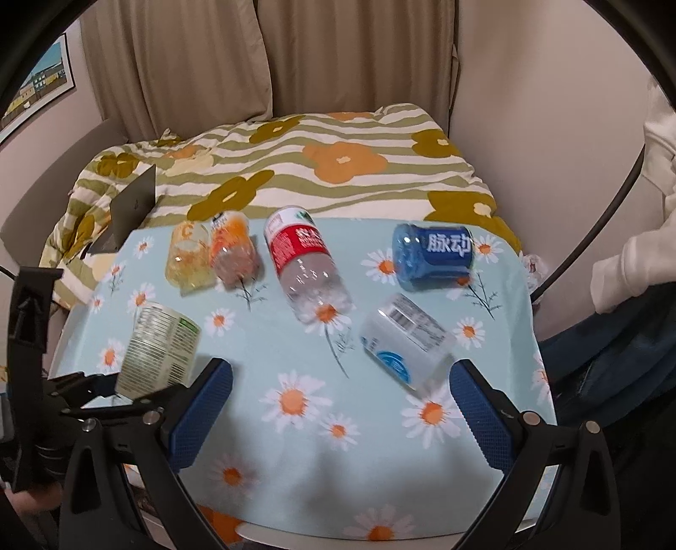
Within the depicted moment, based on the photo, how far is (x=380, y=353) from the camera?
21.8 cm

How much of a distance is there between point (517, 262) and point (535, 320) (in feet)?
1.752

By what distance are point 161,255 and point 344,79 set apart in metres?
1.333

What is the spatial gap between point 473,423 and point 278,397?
19.6 cm

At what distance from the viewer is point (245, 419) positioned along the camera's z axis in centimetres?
22.0

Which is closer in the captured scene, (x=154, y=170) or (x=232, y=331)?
(x=232, y=331)

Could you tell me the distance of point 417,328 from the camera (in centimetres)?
20.6

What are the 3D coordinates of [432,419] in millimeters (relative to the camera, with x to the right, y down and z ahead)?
(89, 125, 213)

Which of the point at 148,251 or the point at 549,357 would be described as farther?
the point at 148,251

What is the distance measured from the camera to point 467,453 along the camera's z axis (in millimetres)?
188

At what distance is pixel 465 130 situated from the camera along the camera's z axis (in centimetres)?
98.7

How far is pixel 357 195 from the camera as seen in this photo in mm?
676

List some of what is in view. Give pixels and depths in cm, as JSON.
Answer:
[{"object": "dark laptop", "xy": [131, 212], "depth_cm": 66.8}, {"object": "white-and-blue labelled cup", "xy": [406, 343], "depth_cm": 20.2}, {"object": "flowered quilt", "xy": [321, 169], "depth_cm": 77.9}, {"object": "daisy tablecloth", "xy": [296, 351], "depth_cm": 26.2}]

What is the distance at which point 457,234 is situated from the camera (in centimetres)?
26.3

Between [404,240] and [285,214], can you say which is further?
[285,214]

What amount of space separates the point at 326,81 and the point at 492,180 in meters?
0.998

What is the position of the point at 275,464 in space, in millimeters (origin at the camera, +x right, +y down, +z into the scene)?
(-58, 162, 195)

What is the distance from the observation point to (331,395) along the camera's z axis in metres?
0.234
